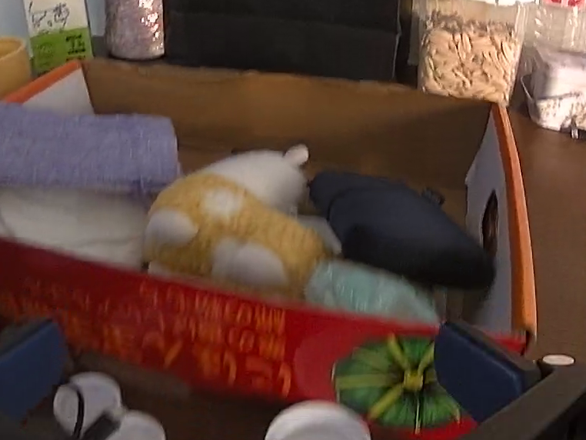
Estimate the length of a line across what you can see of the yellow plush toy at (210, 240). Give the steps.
Real size: about 7.5 cm
Edges: (146, 257), (296, 219)
Size in the image = sqrt((296 - 146)^2 + (257 - 219)^2) = 155 px
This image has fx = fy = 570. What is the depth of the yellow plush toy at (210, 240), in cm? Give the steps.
Distance = focal length * real size / size in the image = 570 * 7.5 / 155 = 27.6 cm
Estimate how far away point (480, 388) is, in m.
0.104
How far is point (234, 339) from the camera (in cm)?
21.5
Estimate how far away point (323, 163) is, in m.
0.419
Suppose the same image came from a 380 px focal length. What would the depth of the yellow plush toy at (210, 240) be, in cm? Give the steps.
Distance = focal length * real size / size in the image = 380 * 7.5 / 155 = 18.4 cm
